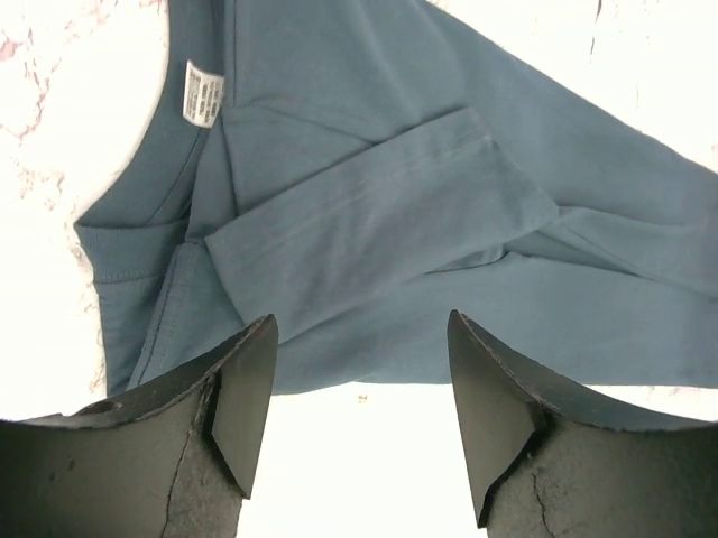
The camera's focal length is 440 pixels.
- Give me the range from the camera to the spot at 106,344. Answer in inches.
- about 7.8 in
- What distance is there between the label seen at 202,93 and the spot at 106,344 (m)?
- about 0.129 m
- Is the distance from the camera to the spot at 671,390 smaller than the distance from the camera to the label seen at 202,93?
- no
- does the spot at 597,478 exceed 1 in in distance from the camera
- yes
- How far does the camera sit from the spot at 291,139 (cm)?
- about 24.0 cm
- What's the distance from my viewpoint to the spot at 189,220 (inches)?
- about 8.4 in
